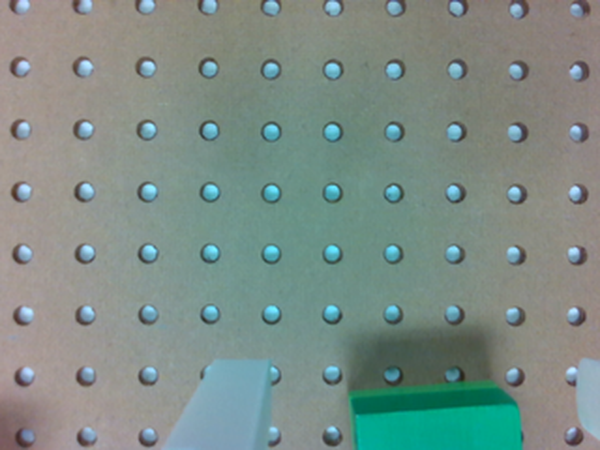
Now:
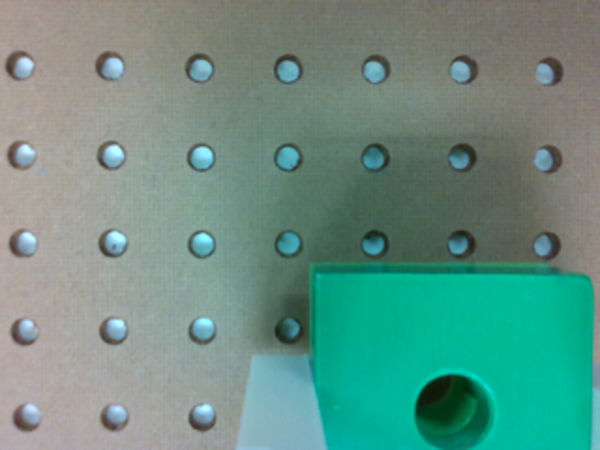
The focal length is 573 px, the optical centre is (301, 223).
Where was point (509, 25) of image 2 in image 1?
[488, 223]
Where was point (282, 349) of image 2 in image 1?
[327, 449]
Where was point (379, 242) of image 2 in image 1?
[396, 372]
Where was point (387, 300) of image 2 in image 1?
on the gripper
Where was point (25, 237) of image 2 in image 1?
[148, 369]
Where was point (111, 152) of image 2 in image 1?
[209, 310]
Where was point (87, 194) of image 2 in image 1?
[192, 340]
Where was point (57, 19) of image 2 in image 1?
[173, 220]
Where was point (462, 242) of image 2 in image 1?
[455, 372]
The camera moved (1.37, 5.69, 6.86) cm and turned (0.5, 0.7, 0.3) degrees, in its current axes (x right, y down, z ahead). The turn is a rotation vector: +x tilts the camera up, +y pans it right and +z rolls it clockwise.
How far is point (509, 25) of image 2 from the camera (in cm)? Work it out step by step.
Same point in image 1: (488, 223)
Lens distortion: small
Corrected for the turn = (488, 223) rotated by (-0.5, -0.7, -0.3) degrees = (480, 227)
Disparity in y = 227 - 25 = 202 px
Pixels from centre = 227 - 223 = 4 px
Depth = (focal length × move down - pixels from centre × move ahead) / disparity = (573 × 5.69 - 4 × 6.86) / 202 = (3260.37 - 27.44) / 202 = 3232.93 / 202 = 16.0 cm
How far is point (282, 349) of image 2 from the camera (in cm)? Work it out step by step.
Same point in image 1: (327, 449)
Lens distortion: small
Corrected for the turn = (327, 449) rotated by (-0.5, -0.7, -0.3) degrees = (321, 455)
Disparity in y = 455 - 349 = 106 px
Pixels from centre = 455 - 223 = 232 px
Depth = (focal length × move down - pixels from centre × move ahead) / disparity = (573 × 5.69 - 232 × 6.86) / 106 = (3260.37 - 1591.52) / 106 = 1668.85 / 106 = 15.7 cm
